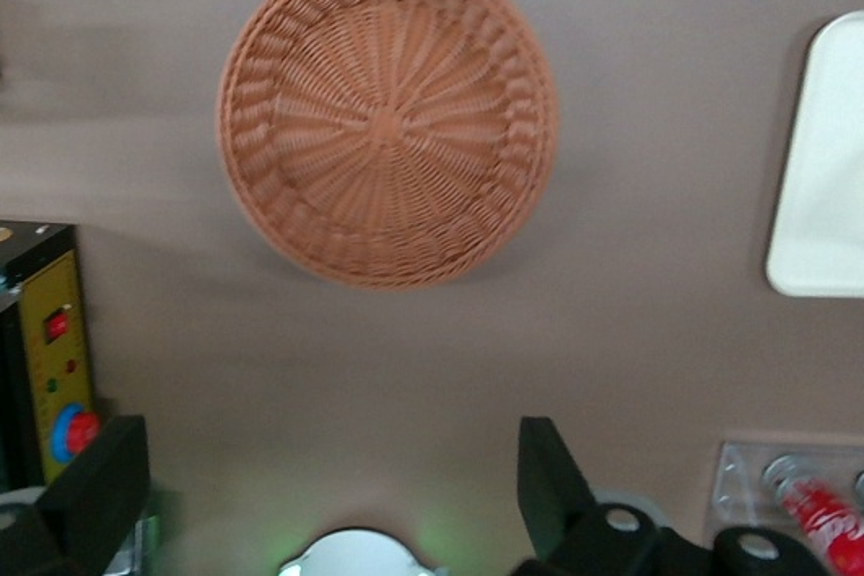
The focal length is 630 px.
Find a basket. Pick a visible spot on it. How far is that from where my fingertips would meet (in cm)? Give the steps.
Where the fingertips would meet: at (338, 427), depth ≈ 16.3 cm
Basket: at (388, 121), depth ≈ 58.2 cm
Ahead = object depth - fingertip depth = 58.2 - 16.3 = 41.9 cm
Right of the fingertips ≈ 1.5 cm
Down from the fingertips ≈ -14.8 cm
Total distance = √(ahead² + right² + down²) = √(41.9² + 1.5² + (-14.8)²) = 44.5 cm
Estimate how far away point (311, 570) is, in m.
0.708
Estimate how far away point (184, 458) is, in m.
0.722
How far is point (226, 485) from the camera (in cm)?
73.2
